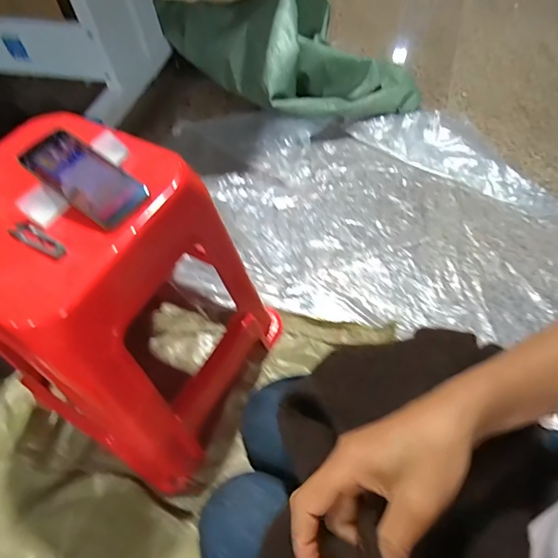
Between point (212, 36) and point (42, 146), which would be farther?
point (212, 36)

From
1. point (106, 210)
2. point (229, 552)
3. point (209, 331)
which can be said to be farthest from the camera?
point (209, 331)

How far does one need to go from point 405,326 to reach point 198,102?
1.08 metres

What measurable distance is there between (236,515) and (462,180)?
3.568ft

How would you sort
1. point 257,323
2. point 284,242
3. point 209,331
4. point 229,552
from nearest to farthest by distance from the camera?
point 229,552 < point 257,323 < point 209,331 < point 284,242

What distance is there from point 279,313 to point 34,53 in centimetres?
111.0

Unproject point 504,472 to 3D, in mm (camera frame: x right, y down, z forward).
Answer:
(176, 151, 337)

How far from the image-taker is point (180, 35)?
57.03 inches

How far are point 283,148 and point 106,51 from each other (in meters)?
0.58

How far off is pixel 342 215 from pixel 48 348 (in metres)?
0.86

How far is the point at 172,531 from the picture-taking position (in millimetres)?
781

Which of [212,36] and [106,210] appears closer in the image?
[106,210]

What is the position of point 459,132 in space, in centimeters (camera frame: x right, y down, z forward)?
(54.7, -44.4, 130.5)

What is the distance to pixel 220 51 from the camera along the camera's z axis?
1.36 m

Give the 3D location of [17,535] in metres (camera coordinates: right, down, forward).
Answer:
(-0.480, 0.471, 0.790)

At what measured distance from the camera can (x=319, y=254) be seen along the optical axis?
110.5 centimetres

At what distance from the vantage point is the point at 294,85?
1316mm

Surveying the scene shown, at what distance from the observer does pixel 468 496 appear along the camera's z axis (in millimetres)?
335

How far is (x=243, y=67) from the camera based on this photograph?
4.281 ft

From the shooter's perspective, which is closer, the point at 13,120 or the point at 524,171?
the point at 524,171

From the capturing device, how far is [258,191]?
4.120 feet

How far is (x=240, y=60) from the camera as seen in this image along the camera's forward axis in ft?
4.26

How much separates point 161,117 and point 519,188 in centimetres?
121.9
